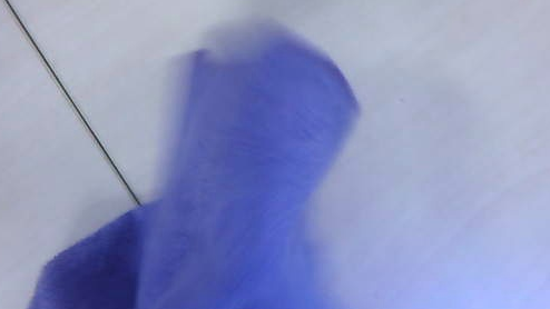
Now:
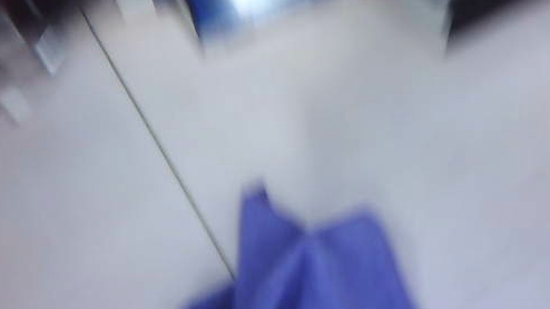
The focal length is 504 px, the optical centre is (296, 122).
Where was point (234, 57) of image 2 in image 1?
out of view
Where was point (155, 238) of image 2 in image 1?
[5, 142]
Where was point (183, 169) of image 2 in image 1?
[41, 27]
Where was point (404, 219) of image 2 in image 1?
[393, 95]
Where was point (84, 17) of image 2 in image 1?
out of view
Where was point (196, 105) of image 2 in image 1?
out of view
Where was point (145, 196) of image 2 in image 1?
out of view
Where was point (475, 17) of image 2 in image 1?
out of view
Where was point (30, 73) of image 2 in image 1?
out of view
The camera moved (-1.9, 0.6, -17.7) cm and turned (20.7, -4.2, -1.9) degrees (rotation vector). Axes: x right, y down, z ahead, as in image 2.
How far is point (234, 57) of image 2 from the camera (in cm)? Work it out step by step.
Same point in image 1: out of view, so can't triangulate
Estimated depth ≈ 57.3 cm
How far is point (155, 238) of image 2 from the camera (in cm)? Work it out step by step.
Same point in image 1: (5, 142)
Lens distortion: small
With the camera's turn undone = (5, 142) rotated by (-20.7, 4.2, 1.9) degrees = (28, 321)
Shift in x = 28 - 155 = -127 px
Pixels from centre = 28 - 296 = -268 px
Depth = (focal length × move right - pixels from centre × move ahead) / shift = (504 × (-1.9) - (-268) × (-17.7)) / (-127) = (-957.6 - 4743.6) / (-127) = -5701.2 / (-127) = 44.9 cm
